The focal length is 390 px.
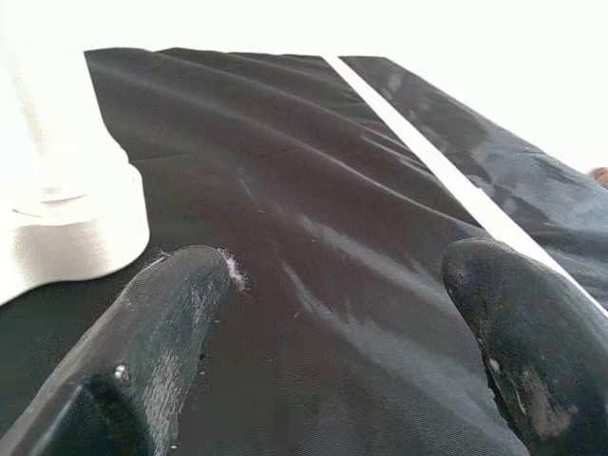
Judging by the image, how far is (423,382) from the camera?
0.15m

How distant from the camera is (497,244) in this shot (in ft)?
0.27

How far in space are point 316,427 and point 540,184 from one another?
0.27 m

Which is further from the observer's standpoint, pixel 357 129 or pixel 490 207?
pixel 357 129

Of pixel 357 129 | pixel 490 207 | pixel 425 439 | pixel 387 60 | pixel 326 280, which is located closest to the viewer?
pixel 425 439

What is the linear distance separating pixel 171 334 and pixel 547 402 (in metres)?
0.06

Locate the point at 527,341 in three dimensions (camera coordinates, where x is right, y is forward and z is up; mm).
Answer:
(39, 66, -20)

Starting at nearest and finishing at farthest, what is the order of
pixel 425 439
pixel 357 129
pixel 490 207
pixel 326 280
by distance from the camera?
pixel 425 439
pixel 326 280
pixel 490 207
pixel 357 129

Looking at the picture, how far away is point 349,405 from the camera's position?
13.7 cm

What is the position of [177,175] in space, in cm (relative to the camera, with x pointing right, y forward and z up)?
(-8.7, 26.3, 3.3)

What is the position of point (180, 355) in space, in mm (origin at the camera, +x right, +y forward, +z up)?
(-23, 70, -24)

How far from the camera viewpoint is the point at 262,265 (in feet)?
0.64

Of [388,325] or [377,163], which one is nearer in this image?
[388,325]

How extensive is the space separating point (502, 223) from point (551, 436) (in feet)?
0.70

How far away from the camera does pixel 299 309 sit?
174 millimetres

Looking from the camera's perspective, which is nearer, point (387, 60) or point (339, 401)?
point (339, 401)

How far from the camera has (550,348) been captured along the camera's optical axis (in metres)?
0.06

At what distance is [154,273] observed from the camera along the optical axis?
7.6 centimetres

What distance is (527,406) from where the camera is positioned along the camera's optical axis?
66 mm

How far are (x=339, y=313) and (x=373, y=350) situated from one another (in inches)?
0.92

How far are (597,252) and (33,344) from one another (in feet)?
0.96

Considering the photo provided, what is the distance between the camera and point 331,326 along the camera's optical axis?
16.8cm

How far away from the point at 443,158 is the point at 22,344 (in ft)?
1.05
